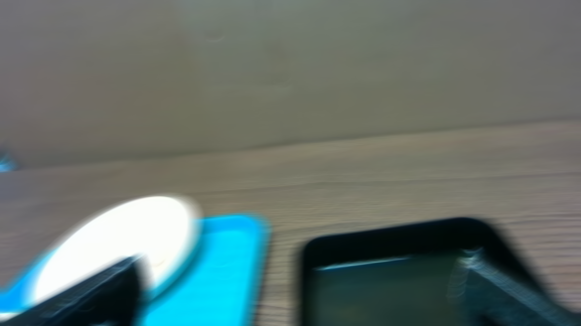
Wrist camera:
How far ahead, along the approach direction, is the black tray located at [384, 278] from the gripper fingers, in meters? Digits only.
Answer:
0.163
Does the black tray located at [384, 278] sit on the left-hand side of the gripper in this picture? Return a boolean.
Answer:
False
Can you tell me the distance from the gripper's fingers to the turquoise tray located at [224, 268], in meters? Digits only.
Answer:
0.301
